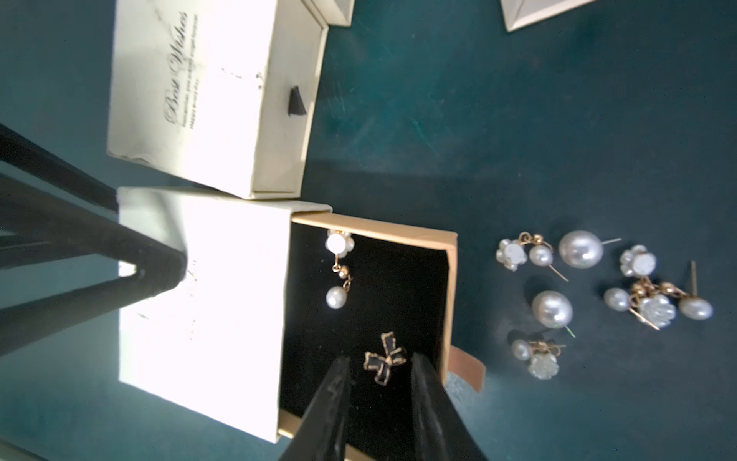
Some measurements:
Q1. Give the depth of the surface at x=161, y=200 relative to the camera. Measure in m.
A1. 0.113 meters

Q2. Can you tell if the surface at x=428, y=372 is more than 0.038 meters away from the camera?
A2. yes

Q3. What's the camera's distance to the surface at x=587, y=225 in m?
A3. 0.106 meters

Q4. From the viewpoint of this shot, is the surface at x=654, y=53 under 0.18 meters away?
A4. yes

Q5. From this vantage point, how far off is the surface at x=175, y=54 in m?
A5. 0.105 meters

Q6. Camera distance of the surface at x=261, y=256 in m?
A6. 0.103 meters

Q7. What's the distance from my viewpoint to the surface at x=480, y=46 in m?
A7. 0.111 meters

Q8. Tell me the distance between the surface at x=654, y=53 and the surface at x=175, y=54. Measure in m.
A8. 0.187 meters

